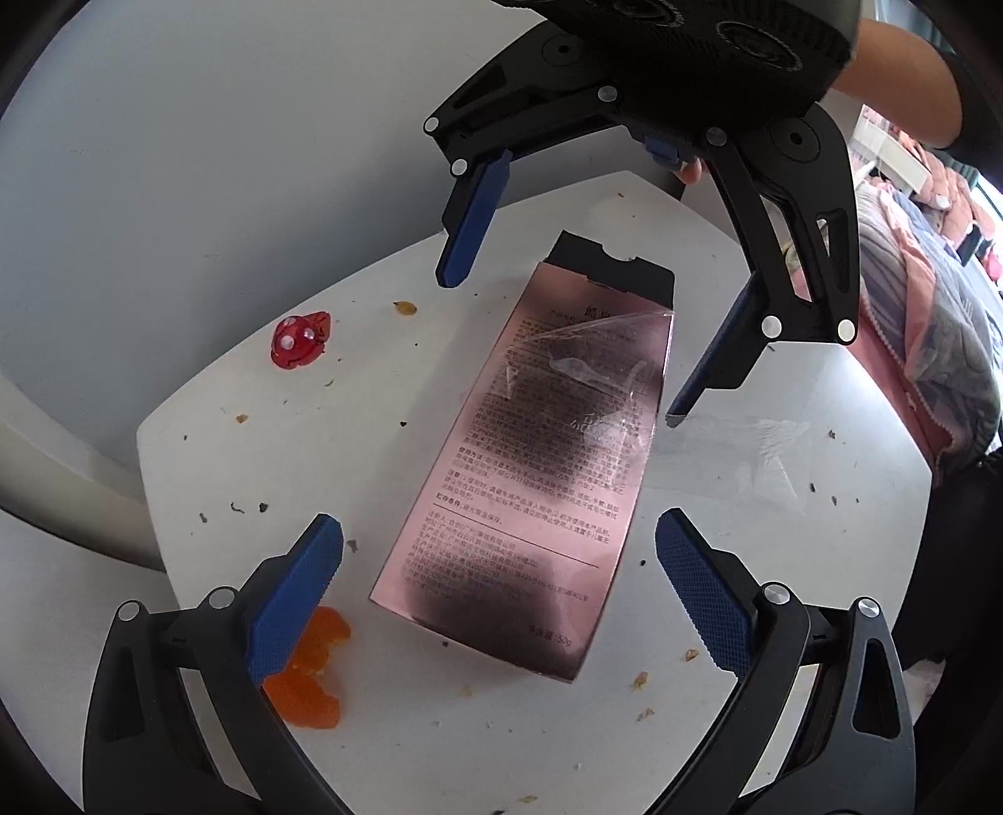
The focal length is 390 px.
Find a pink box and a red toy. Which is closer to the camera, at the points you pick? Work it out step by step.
Pink box: at (521, 464), depth: about 10.7 cm
Red toy: at (298, 341), depth: about 15.9 cm
Comparison: 10.7 < 15.9
Answer: pink box
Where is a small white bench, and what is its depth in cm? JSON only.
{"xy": [189, 451], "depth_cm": 13.2}
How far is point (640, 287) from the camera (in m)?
0.15
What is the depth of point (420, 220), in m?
0.22
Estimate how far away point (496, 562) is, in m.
0.10
